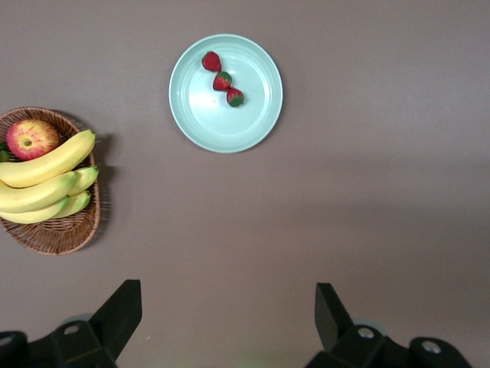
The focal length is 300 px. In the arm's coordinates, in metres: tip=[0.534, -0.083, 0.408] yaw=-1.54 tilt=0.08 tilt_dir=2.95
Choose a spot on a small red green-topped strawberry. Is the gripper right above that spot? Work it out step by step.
Small red green-topped strawberry: pixel (235, 97)
Spot straight below the gripper: (245, 184)
Gap right in the picture: about -0.014 m
Gap up in the picture: about 0.158 m
Picture right, in the arm's axes = (cos(yaw), sin(yaw)) = (cos(-1.54), sin(-1.54)) = (0.031, -1.000)
Picture up, in the arm's axes = (-sin(yaw), cos(yaw)) = (1.000, 0.031)
Move = gap right * picture right + gap up * picture up = -0.014 * (0.031, -1.000) + 0.158 * (1.000, 0.031) = (0.158, 0.019) m
Goal = tip + move = (0.534, -0.083) + (0.158, 0.019) = (0.692, -0.064) m
Length of the move = sqrt(0.158^2 + 0.019^2) = 0.159 m
Lined up (within 0.02 m)? 0.159 >= 0.02, so no
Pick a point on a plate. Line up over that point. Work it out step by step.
Plate: pixel (222, 128)
Spot straight below the gripper: (245, 184)
Gap right in the picture: about -0.041 m
Gap up in the picture: about 0.106 m
Picture right, in the arm's axes = (cos(yaw), sin(yaw)) = (cos(-1.54), sin(-1.54)) = (0.031, -1.000)
Picture up, in the arm's axes = (-sin(yaw), cos(yaw)) = (1.000, 0.031)
Move = gap right * picture right + gap up * picture up = -0.041 * (0.031, -1.000) + 0.106 * (1.000, 0.031) = (0.105, 0.044) m
Goal = tip + move = (0.534, -0.083) + (0.105, 0.044) = (0.639, -0.039) m
Length of the move = sqrt(0.105^2 + 0.044^2) = 0.114 m
Lined up to begin with (within 0.02 m)? 0.114 >= 0.02, so no
